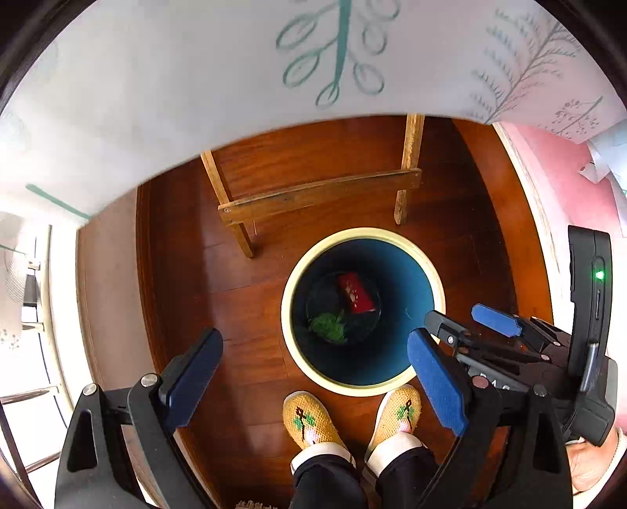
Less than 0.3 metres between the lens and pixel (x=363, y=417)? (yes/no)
No
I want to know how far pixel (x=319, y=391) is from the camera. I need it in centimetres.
54.7
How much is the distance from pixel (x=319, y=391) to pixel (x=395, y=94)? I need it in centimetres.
60.9
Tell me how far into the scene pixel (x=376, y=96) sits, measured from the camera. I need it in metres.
0.085
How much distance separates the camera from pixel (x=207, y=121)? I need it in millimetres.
78
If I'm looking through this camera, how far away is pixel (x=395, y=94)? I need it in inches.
3.3
